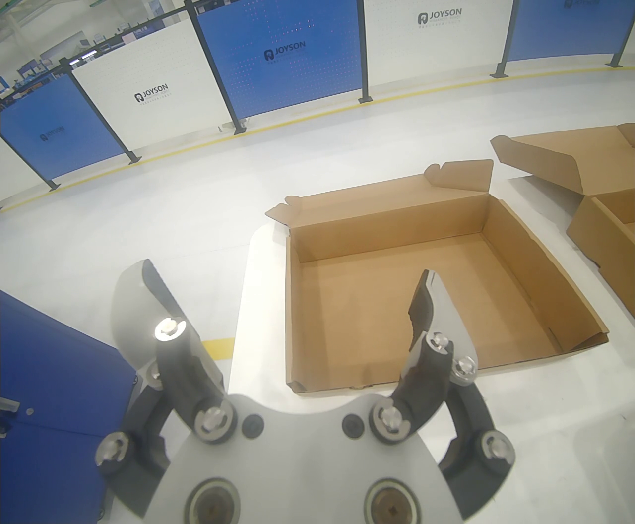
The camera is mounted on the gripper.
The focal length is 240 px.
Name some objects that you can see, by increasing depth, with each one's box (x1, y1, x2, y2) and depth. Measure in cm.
1. open cardboard box: [266, 160, 607, 393]; 40.4 cm
2. white barrier panel: [365, 0, 512, 85]; 225.7 cm
3. blue barrier panel: [199, 0, 362, 118]; 236.0 cm
4. white barrier panel: [74, 19, 231, 150]; 256.5 cm

